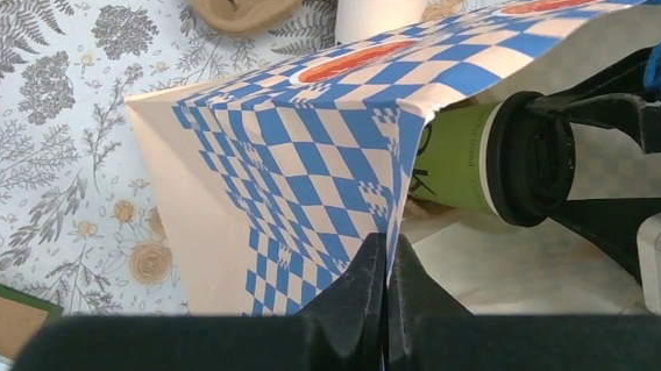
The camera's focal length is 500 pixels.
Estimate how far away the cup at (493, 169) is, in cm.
31.4
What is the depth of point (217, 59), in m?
0.498
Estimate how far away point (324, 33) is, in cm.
50.9
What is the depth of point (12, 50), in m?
0.485
